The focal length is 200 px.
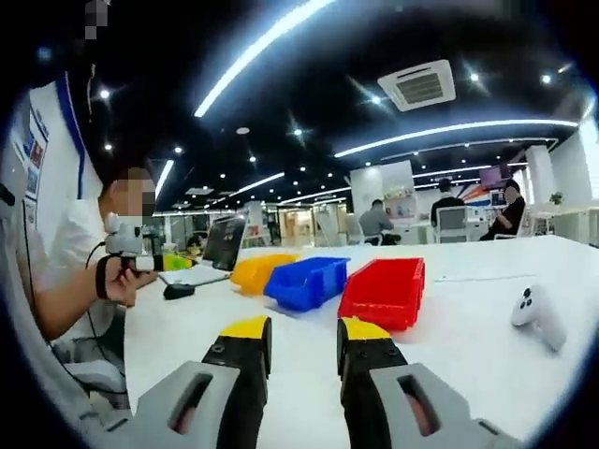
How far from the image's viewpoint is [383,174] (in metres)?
4.08

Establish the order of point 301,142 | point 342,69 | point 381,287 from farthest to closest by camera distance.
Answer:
point 301,142, point 342,69, point 381,287

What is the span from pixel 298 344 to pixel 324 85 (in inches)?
112.66

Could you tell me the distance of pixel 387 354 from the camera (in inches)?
2.43

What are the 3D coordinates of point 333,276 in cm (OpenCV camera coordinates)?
(6.3, 10.5, 40.5)

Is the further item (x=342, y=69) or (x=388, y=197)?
(x=388, y=197)

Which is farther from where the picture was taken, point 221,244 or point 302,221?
point 302,221

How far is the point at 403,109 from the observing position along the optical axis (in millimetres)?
2220

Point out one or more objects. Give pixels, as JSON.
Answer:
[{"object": "white controller", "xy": [532, 312]}, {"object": "seated person", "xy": [70, 270]}]

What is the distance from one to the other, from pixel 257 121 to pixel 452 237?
342.4 cm

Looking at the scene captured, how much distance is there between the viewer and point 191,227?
193.55 inches

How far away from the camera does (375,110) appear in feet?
8.85

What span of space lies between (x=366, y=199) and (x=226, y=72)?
4672mm

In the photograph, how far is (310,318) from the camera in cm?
32.5

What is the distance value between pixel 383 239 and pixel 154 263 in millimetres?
3026

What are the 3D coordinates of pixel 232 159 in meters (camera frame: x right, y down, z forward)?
(-1.612, -1.518, 4.093)

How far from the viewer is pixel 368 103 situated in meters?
2.52

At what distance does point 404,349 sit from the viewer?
0.613 ft
